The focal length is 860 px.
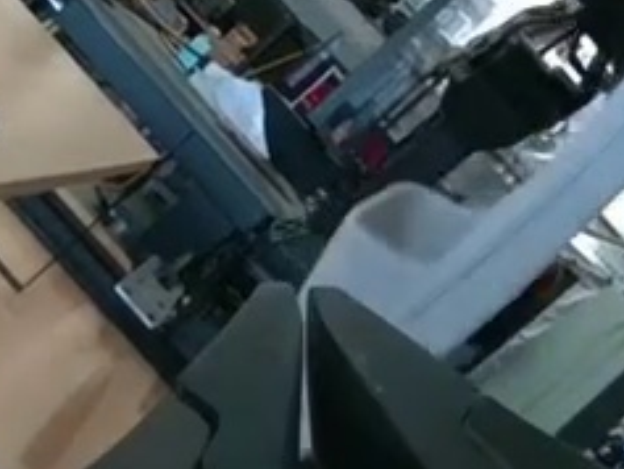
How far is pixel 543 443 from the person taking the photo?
0.227ft

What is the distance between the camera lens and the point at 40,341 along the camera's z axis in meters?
0.613

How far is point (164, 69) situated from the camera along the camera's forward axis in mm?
1099

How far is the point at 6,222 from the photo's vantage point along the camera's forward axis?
70.8 centimetres

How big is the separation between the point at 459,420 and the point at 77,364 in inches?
23.33

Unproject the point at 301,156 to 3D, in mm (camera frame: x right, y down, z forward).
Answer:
(-17, -106, 1156)

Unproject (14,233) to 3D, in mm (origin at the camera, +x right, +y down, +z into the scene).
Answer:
(-254, -1, 706)

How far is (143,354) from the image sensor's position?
2.372 ft

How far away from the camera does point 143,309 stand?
0.735 meters

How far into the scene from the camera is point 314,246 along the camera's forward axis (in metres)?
0.744

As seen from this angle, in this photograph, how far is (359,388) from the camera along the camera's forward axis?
8.0 cm

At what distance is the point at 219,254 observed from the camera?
2.837 feet

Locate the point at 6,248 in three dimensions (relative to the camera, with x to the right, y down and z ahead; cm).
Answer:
(-24.8, 1.2, 67.3)
